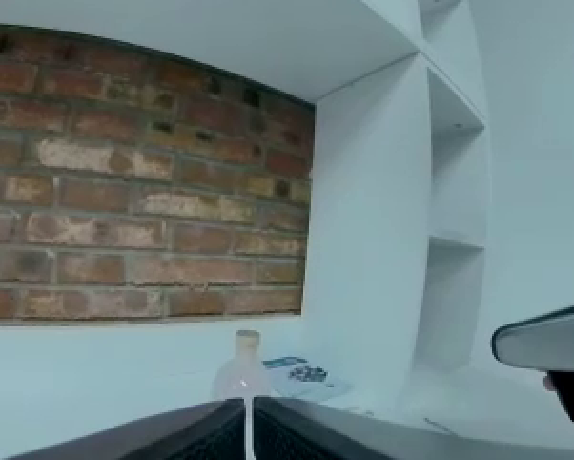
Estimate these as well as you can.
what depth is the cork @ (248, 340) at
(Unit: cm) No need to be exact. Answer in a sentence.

Relative to the camera, the cork @ (248, 340) sits at a depth of 32cm.

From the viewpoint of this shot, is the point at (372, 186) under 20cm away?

No

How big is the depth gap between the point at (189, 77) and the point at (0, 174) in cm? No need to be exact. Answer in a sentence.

The point at (189, 77) sits deeper in the scene than the point at (0, 174), by 18cm.

